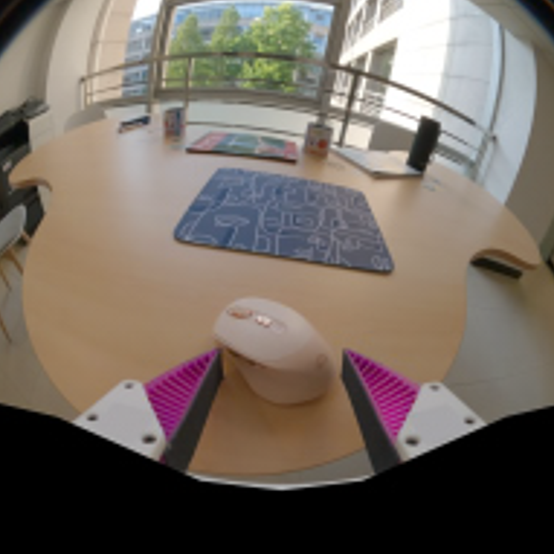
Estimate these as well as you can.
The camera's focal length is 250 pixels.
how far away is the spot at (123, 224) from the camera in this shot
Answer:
31 centimeters
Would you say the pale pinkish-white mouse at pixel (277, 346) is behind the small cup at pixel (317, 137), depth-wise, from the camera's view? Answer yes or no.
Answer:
no
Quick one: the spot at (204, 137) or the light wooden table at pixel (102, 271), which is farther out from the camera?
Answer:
the spot at (204, 137)
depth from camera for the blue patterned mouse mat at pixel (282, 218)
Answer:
37 centimeters
